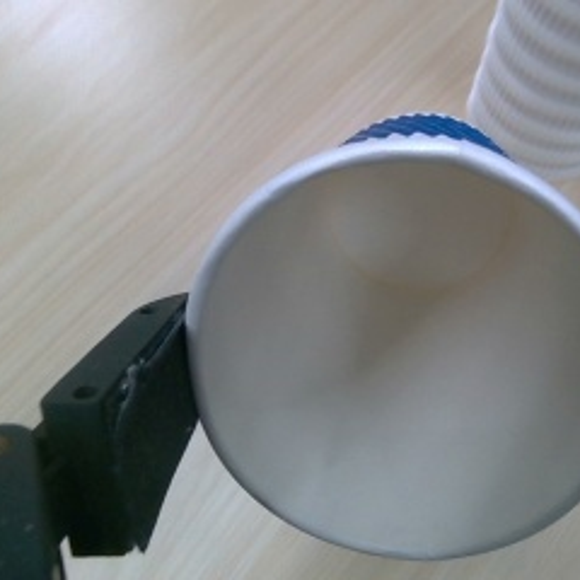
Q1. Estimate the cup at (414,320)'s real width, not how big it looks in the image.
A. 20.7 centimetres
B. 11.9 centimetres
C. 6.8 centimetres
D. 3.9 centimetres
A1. C. 6.8 centimetres

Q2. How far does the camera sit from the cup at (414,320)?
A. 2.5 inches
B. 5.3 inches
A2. B. 5.3 inches

